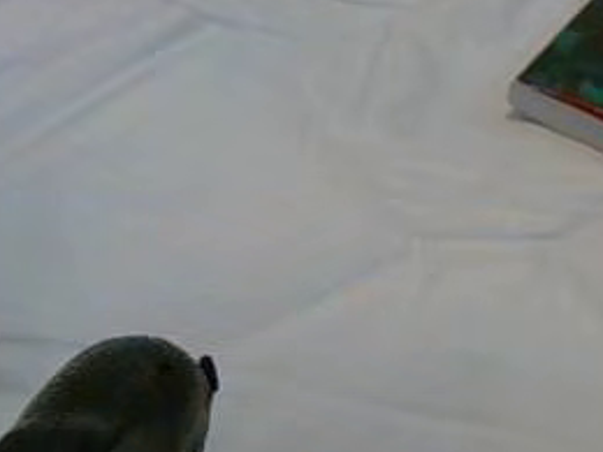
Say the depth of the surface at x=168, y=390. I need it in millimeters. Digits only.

93

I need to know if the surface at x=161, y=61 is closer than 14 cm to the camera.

nope

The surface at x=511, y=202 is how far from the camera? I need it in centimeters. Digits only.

26.6

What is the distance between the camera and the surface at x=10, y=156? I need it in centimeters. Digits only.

27.9

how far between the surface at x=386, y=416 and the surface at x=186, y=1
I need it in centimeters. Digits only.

16.0

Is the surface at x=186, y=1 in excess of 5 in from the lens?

yep

